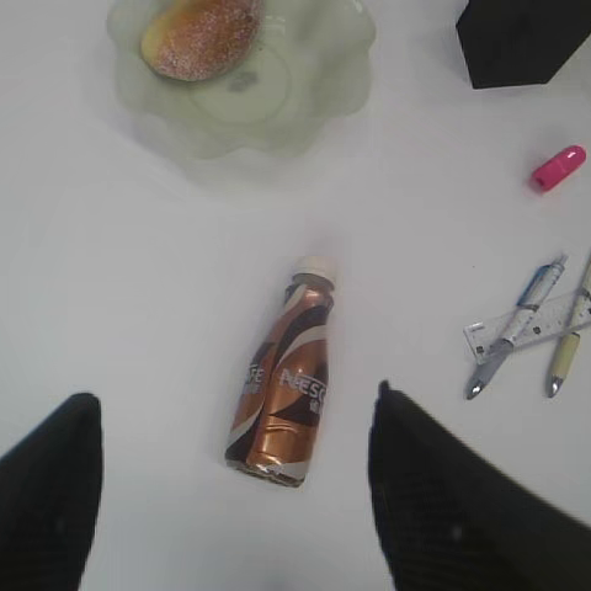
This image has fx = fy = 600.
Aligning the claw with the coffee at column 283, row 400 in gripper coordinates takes 3 cm right and 15 cm down.
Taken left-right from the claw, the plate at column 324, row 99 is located 8 cm right.
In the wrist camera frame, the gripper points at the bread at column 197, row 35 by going up.
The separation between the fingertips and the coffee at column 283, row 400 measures 29 cm.
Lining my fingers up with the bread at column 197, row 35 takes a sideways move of 3 cm left.
